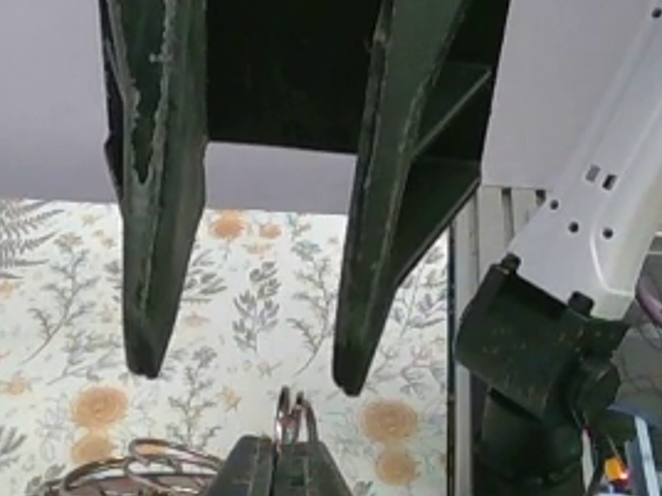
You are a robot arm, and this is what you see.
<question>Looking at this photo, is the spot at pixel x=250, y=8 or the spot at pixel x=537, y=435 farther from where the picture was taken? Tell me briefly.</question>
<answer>The spot at pixel x=537, y=435 is further away.</answer>
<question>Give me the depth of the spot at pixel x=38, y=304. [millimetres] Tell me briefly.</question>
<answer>It's roughly 751 mm from the lens.</answer>
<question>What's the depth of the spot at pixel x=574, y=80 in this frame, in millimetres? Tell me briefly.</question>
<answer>825 mm from the camera.</answer>
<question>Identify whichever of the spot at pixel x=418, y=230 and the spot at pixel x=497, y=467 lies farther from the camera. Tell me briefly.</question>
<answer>The spot at pixel x=497, y=467, by depth.</answer>
